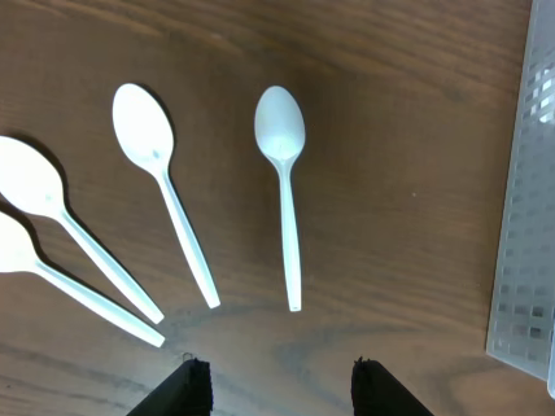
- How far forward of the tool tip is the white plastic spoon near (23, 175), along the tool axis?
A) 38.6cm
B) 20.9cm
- B
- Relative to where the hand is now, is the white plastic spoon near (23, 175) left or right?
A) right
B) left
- B
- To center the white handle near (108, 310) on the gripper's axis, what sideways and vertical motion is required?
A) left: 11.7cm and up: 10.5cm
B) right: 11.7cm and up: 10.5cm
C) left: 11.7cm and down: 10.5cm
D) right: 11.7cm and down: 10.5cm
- C
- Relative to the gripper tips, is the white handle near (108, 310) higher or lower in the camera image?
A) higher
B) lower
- A
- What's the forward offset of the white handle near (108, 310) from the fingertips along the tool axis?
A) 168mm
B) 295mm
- A
